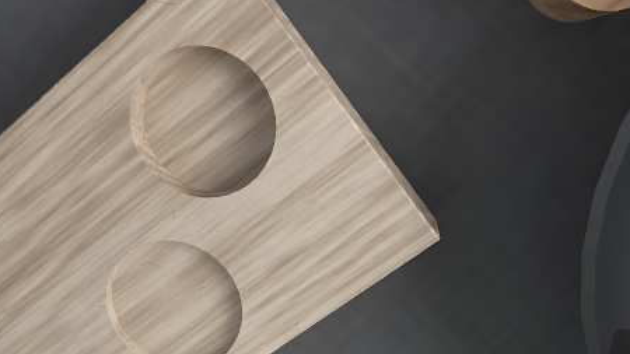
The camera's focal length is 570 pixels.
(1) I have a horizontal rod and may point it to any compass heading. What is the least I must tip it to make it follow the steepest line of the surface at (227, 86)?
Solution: 0 degrees
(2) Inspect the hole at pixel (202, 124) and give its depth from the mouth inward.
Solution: 0.008 meters
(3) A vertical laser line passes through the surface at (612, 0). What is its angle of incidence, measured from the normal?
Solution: 0 degrees
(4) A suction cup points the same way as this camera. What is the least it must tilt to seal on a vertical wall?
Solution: 77 degrees
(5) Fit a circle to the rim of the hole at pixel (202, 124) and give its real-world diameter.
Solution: 0.039 meters
